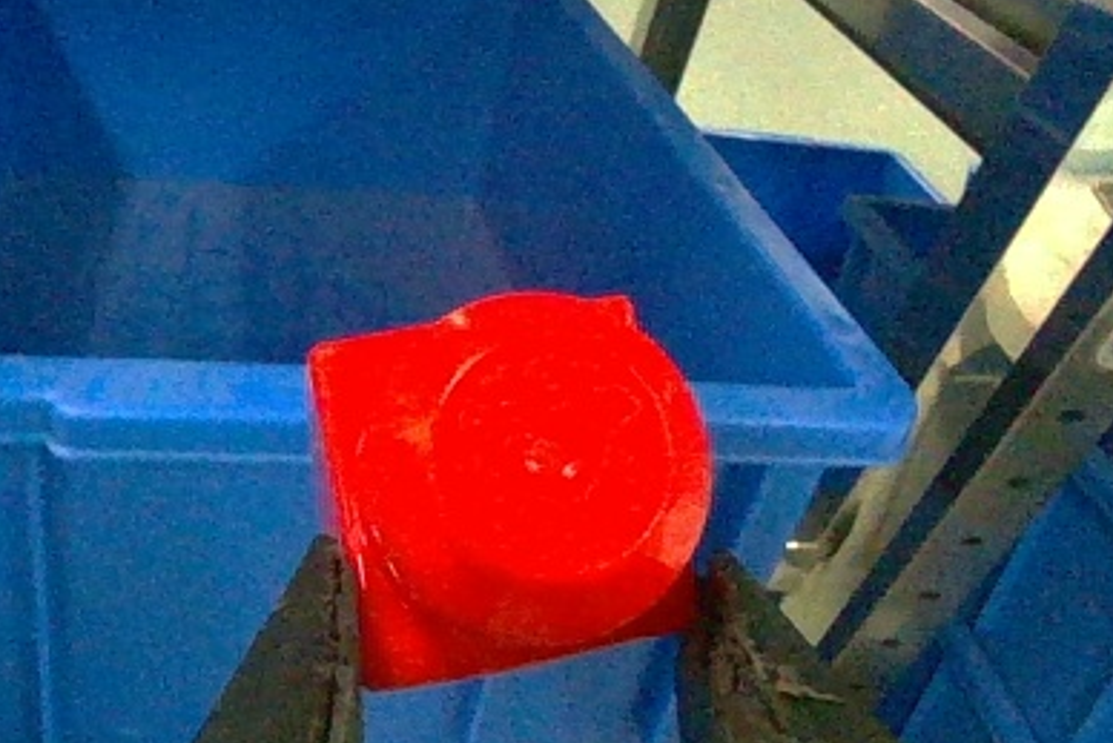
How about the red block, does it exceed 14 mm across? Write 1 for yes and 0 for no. 1
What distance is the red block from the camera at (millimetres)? about 88 mm
